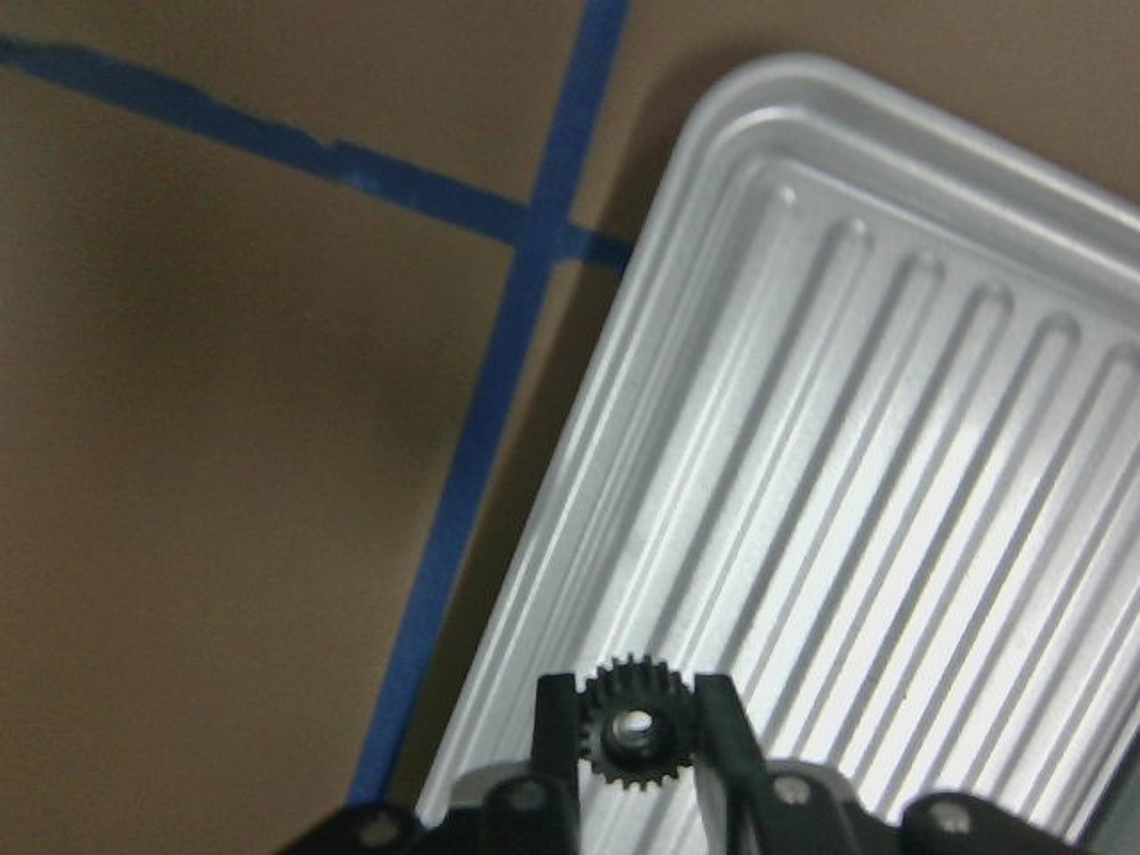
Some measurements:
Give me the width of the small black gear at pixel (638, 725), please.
The small black gear at pixel (638, 725) is approximately 2.0 centimetres in width.
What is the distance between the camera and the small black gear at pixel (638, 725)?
The distance between the lens and the small black gear at pixel (638, 725) is 14.8 centimetres.
